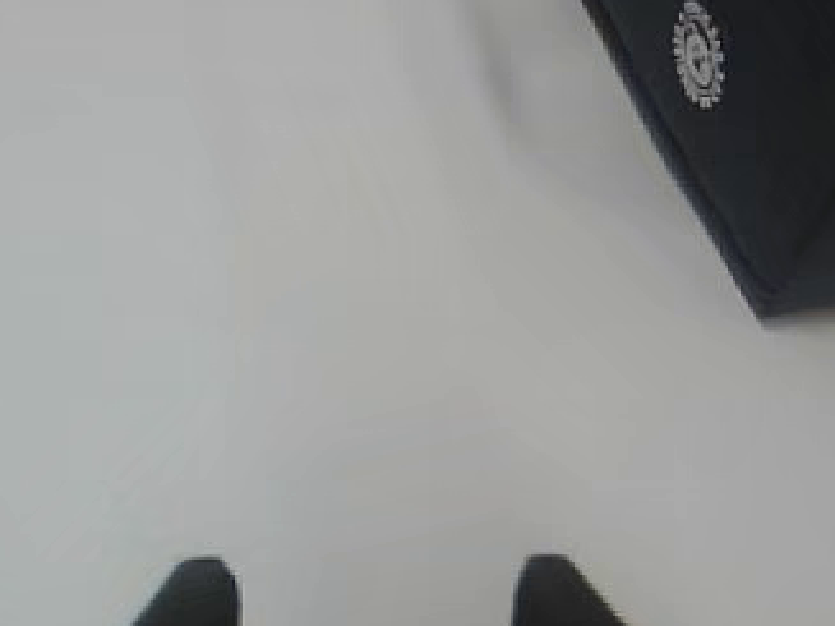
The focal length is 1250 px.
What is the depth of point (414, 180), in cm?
46.6
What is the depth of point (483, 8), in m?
0.522
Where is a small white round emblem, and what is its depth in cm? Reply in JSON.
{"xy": [700, 47], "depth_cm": 41.8}
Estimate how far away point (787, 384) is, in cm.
40.9
